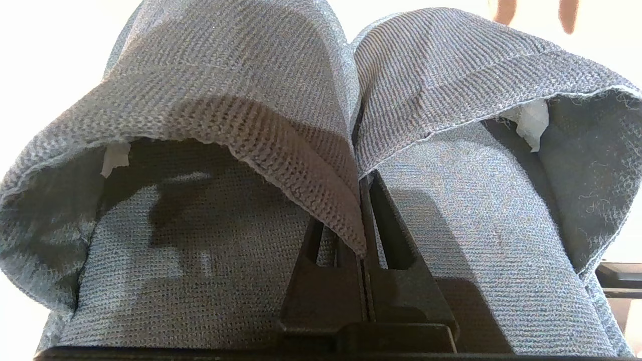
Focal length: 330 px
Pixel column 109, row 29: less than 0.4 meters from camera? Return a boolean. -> False
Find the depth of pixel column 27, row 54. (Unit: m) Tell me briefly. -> Roughly 0.495 meters.
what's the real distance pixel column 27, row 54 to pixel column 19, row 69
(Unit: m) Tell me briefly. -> approx 0.028 meters
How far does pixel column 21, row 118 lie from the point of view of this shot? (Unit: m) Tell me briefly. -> Its depth is about 0.516 meters.
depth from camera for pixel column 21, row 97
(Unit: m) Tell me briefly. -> Looks like 0.508 meters.
